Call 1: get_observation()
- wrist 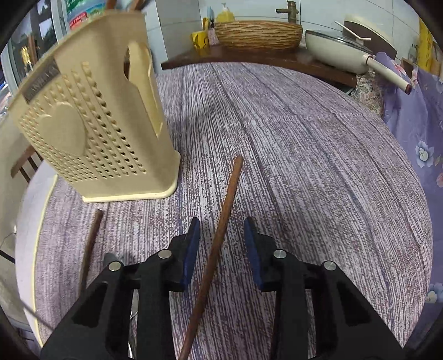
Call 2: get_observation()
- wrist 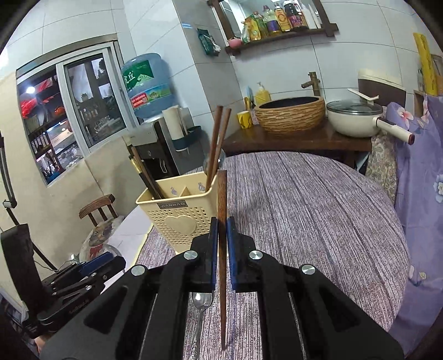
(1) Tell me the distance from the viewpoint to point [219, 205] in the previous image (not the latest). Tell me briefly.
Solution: About 145 millimetres from the camera.
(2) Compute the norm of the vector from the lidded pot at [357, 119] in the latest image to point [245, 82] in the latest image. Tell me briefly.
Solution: 835 millimetres or so.
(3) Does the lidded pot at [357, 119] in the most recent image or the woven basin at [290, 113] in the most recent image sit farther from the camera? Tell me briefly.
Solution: The woven basin, it's more distant.
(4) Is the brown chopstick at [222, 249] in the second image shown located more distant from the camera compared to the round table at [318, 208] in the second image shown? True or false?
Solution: false
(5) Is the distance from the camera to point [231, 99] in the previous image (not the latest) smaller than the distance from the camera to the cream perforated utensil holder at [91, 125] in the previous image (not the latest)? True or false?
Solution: false
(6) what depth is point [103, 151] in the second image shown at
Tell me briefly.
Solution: 855 millimetres.
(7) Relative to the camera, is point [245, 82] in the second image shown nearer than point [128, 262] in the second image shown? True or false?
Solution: false
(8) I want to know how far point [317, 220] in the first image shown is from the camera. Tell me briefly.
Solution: Around 127 millimetres.
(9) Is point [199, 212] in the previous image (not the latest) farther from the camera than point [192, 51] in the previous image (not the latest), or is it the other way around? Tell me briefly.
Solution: That's point [192, 51] in the previous image (not the latest).
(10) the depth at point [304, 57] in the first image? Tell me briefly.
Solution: 475 millimetres, roughly.
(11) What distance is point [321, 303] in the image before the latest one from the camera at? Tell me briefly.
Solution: I'd estimate 49 millimetres.
